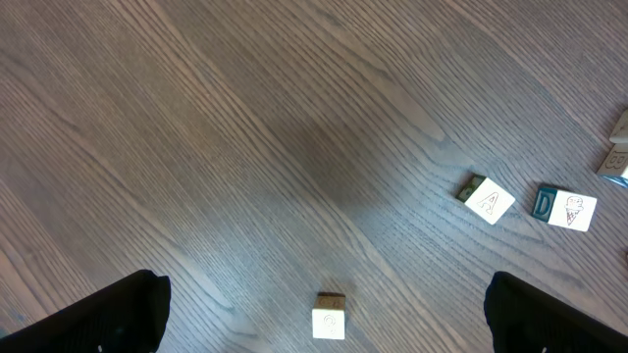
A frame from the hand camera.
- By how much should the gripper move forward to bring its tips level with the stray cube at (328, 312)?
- Approximately 143 mm
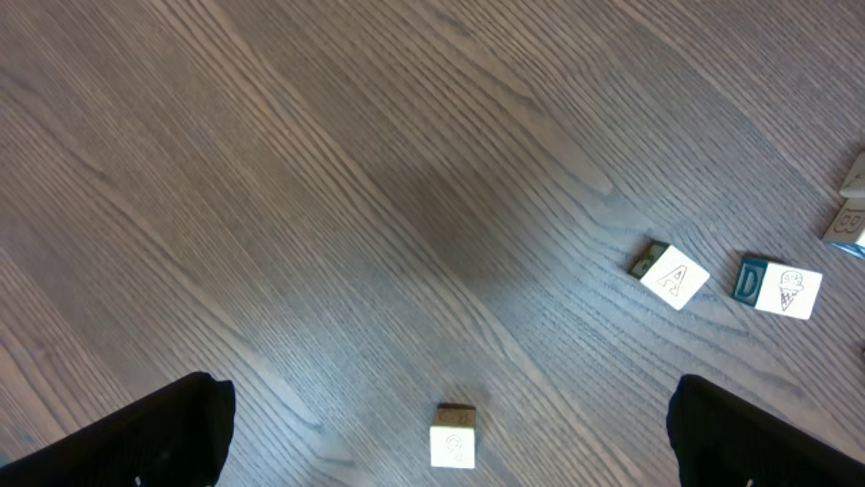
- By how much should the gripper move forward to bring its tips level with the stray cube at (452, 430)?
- Approximately 143 mm
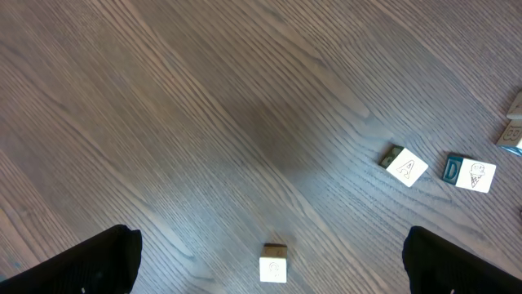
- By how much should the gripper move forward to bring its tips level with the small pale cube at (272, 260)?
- Approximately 145 mm
